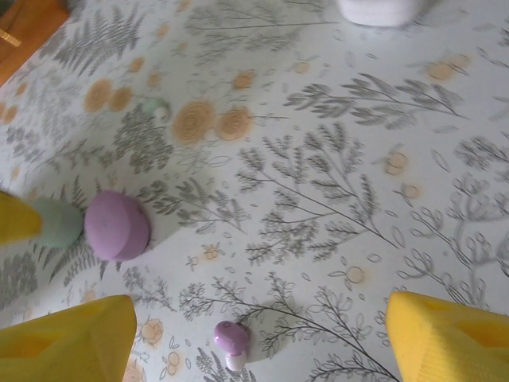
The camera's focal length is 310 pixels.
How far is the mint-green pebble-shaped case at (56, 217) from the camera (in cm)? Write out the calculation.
Physical span ≈ 4.1 cm
Opposite edges: (53, 247), (58, 200)
Span in pixels = √((58 − 53)² + (247 − 200)²) = 47 px
Depth = focal length × physical span ÷ span in pixels = 310 × 4.1 ÷ 47 = 27.0 cm
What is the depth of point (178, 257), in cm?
22.6
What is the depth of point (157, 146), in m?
0.269
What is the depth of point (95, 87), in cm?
34.1
